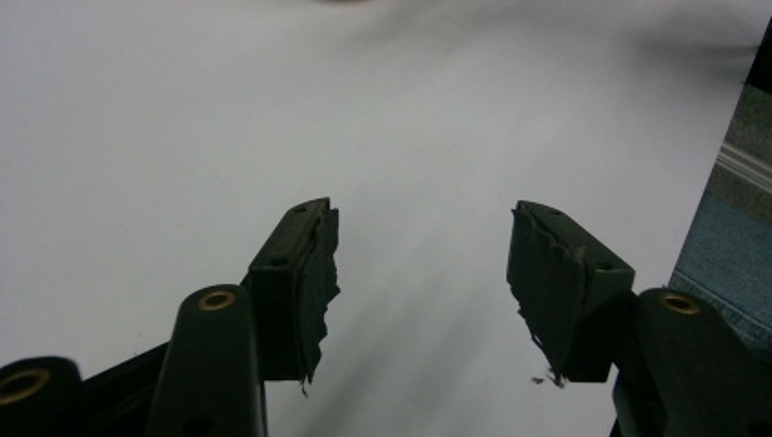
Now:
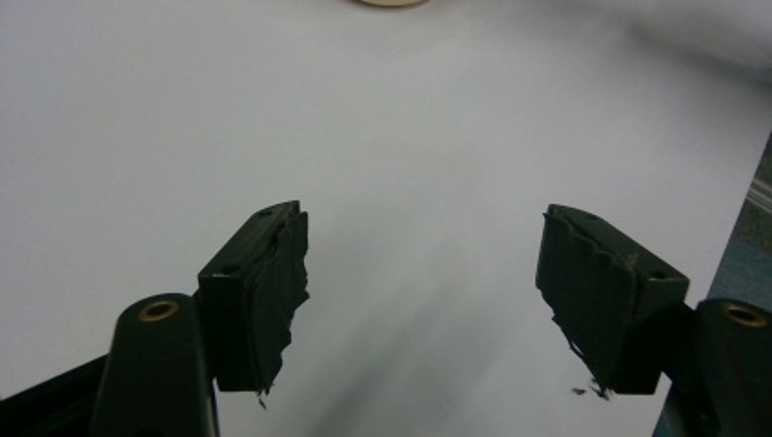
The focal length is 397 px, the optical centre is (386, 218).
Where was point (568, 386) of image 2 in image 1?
[529, 376]
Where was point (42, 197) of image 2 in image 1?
out of view
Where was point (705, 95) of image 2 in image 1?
[671, 71]
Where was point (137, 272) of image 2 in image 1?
[94, 288]
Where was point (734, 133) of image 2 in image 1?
[699, 109]
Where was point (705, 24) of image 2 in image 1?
out of view
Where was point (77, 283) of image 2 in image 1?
[31, 303]
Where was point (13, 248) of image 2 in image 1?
out of view
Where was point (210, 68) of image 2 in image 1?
[164, 72]
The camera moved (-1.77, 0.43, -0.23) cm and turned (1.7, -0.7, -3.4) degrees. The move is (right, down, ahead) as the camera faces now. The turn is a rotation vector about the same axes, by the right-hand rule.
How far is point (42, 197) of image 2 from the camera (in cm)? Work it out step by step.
Same point in image 1: out of view, so can't triangulate
Depth by eye ≈ 20.0 cm
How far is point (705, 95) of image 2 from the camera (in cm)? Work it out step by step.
Same point in image 1: (671, 71)
Lens distortion: small
Without the rotation = (671, 71) rotated by (-1.7, 0.7, 3.4) degrees = (683, 100)
Parallax in x = 683 − 705 = -22 px
Pixels from centre = 683 − 386 = 297 px
Depth = (focal length × move right − pixels from centre × move ahead) ÷ parallax = (397 × (-1.77) − 297 × (-0.23)) ÷ (-22) = (-702.69 − (-68.31)) ÷ (-22) = -634.38 ÷ (-22) = 28.8 cm
